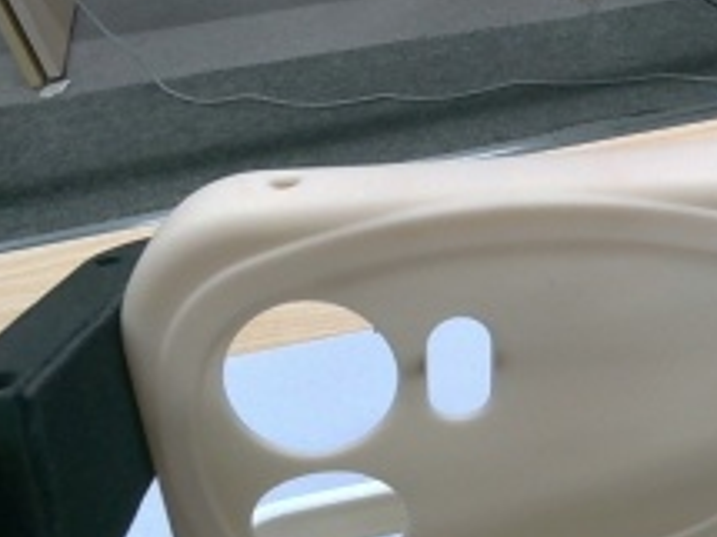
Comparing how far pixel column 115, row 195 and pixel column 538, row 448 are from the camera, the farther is pixel column 115, row 195.
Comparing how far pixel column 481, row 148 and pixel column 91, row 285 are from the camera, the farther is pixel column 481, row 148.
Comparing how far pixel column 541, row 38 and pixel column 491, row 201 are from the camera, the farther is pixel column 541, row 38.
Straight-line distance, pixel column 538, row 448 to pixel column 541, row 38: 1.57 m.
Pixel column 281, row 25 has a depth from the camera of 1.65 m.
